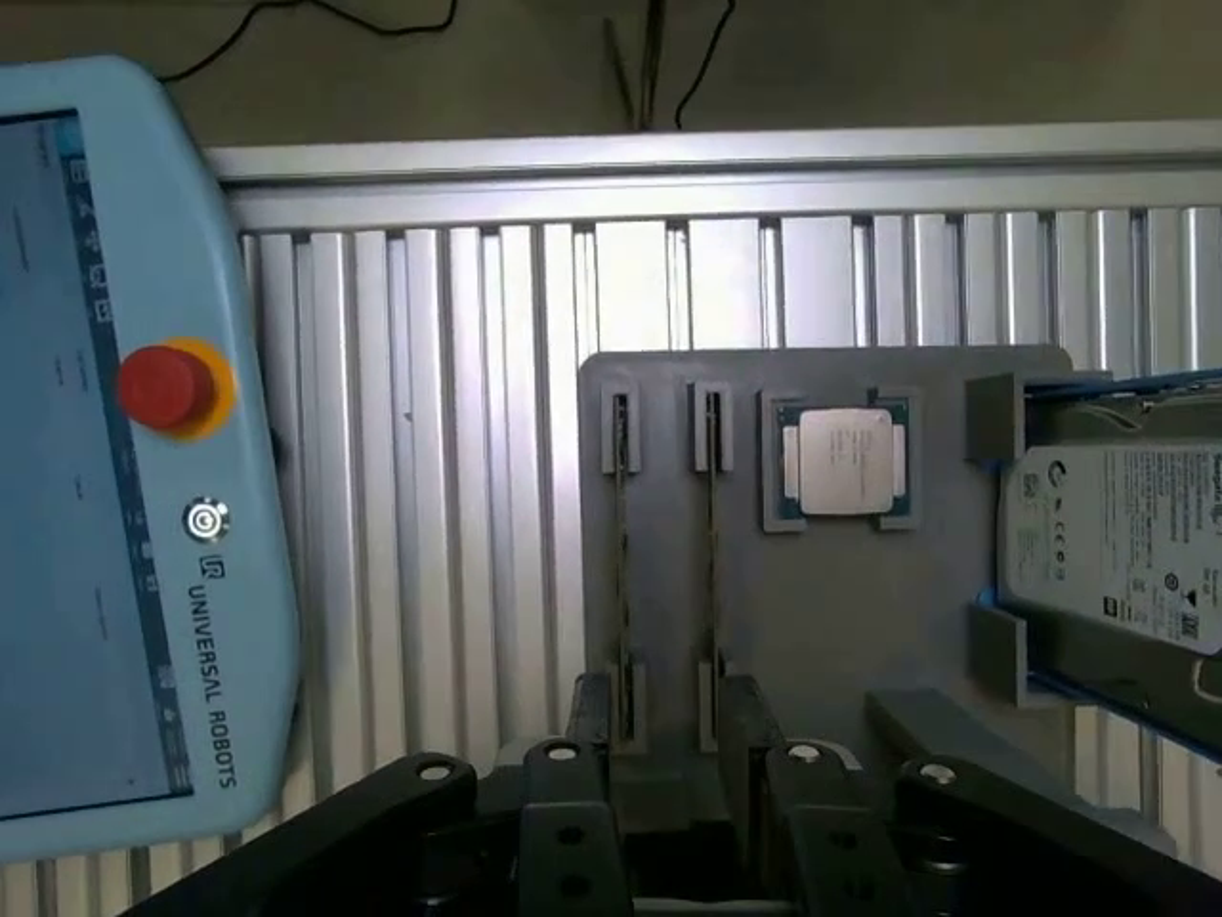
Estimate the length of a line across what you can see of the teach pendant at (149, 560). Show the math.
Real span ≈ 29.2 cm
Edge pixels: (149, 75), (149, 845)
Span in pixels = 845 − 75 = 770 px
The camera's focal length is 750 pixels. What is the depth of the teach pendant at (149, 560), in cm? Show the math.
Depth = focal length × real span / span in pixels = 750 × 29.2 / 770 = 28.4 cm
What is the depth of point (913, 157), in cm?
31.8
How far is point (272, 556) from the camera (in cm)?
28.3
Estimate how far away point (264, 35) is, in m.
1.16
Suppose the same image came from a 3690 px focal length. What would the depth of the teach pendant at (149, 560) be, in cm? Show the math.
Depth = focal length × real span / span in pixels = 3690 × 29.2 / 770 = 139.9 cm
